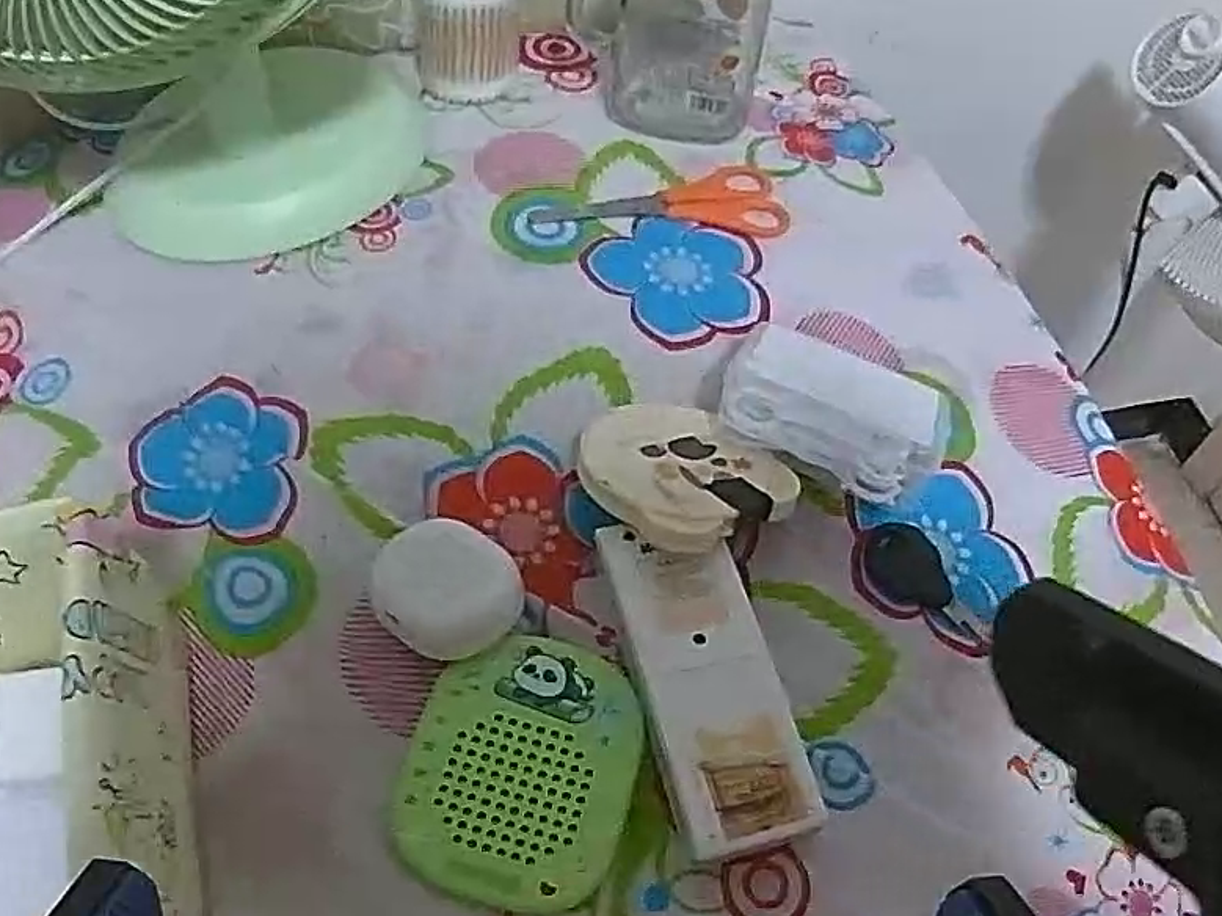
i need the depth for the white remote located at [727, 747] 29.6 cm
Could you tell me whether the white remote located at [727, 747] would fit into a gap 6 cm wide? Yes or no? yes
